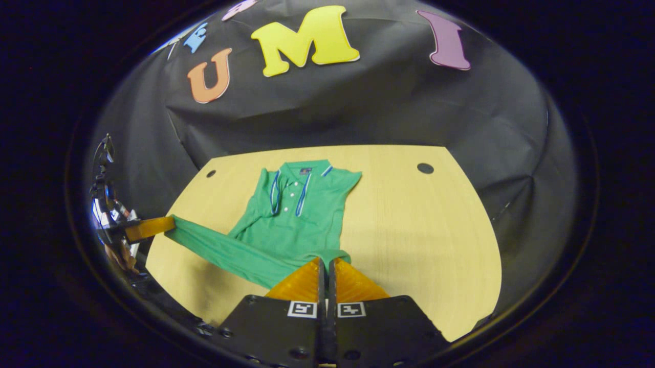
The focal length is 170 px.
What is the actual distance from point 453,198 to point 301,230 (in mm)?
401

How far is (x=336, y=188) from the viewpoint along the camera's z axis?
0.419 metres

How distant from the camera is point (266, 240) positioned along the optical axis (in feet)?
1.097

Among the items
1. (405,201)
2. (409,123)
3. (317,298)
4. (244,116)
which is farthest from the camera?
(244,116)

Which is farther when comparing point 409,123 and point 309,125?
point 309,125

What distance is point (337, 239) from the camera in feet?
1.046

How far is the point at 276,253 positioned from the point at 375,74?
60.6cm

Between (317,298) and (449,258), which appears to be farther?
(449,258)

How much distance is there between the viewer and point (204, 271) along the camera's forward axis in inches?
10.62

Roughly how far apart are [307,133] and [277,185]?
293mm

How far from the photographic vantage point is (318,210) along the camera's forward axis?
1.234 ft

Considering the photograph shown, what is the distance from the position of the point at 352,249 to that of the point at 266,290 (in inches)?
7.85

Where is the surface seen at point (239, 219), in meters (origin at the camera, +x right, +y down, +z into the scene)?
(-0.233, 0.092, 0.378)

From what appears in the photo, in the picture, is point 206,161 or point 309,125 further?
point 206,161

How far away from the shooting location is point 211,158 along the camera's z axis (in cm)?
81.4

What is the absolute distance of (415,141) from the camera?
0.527 m

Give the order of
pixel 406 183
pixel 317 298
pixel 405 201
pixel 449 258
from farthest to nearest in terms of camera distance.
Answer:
pixel 406 183
pixel 405 201
pixel 449 258
pixel 317 298

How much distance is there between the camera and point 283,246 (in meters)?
0.316

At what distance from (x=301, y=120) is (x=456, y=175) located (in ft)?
1.922

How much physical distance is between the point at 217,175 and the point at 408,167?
2.410 ft

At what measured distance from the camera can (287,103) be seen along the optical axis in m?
0.509

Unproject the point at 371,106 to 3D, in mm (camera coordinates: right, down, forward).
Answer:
(143, -310, 467)

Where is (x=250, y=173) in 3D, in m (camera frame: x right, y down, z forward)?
(-0.285, -0.063, 0.551)
